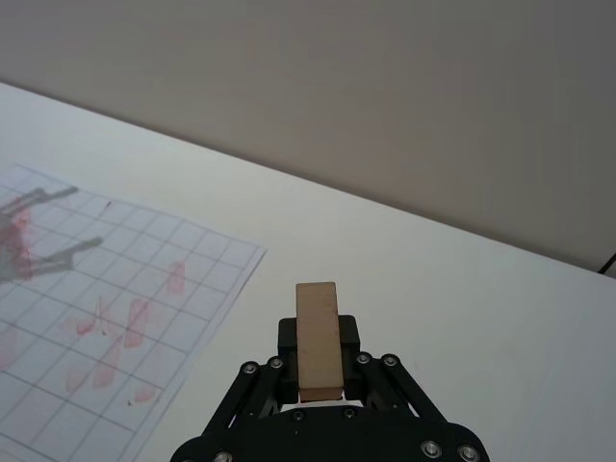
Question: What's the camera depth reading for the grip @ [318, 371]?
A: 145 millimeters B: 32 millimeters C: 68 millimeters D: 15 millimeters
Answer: A

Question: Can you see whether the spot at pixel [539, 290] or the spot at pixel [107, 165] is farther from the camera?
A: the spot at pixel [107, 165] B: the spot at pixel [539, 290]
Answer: A

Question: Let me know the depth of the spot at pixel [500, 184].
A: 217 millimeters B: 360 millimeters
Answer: B

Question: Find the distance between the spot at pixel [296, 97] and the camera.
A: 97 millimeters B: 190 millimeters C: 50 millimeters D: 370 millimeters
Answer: D

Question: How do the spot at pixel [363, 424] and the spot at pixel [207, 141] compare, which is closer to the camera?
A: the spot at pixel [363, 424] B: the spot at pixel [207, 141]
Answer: A

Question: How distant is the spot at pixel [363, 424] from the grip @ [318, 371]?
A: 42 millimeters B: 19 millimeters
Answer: A

